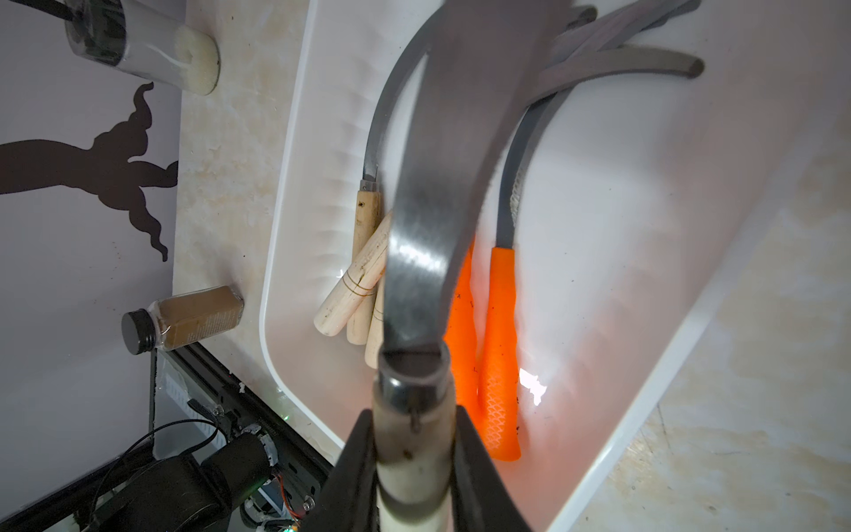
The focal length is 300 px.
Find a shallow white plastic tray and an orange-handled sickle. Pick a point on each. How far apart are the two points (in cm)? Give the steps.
Shallow white plastic tray: pixel (657, 189), depth ≈ 16.9 cm
Orange-handled sickle: pixel (497, 372), depth ≈ 21.7 cm
Difference in the image plane ≈ 13.8 cm
Depth difference = 21.7 - 16.9 = 4.8 cm
Distance = √(difference in the image plane² + depth difference²) = √(13.8² + 4.8²) = 14.6 cm
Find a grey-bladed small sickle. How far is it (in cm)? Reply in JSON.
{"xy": [607, 25], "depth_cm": 16.8}
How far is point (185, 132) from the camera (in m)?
0.41
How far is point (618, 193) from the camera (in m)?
0.18
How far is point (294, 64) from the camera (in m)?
0.30
